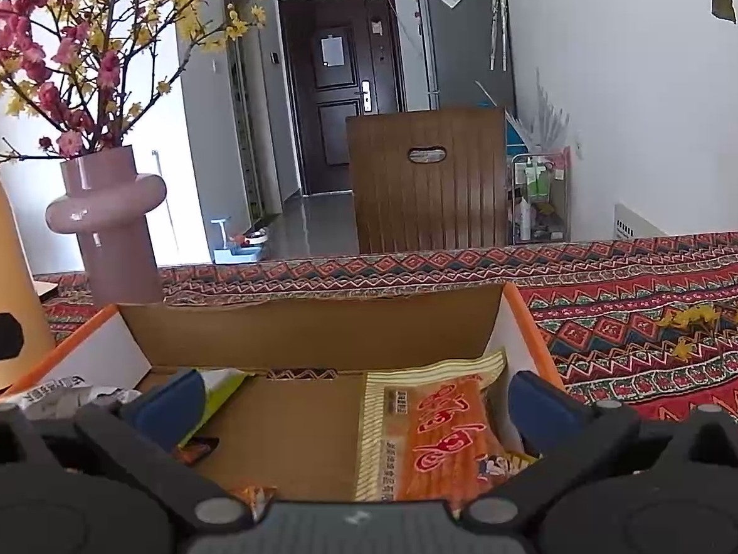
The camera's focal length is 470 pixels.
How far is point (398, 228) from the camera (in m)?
1.16
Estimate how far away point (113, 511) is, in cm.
4.9
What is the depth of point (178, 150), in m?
2.65
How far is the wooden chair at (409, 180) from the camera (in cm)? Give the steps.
Real size ≈ 38.4 cm
Endpoints: (351, 184), (507, 175)
Size in pixels = √((507 - 351)² + (184 - 175)²) = 156 px
Distance from the camera = focal length × real size / size in pixels = 470 × 38.4 / 156 = 115.7 cm
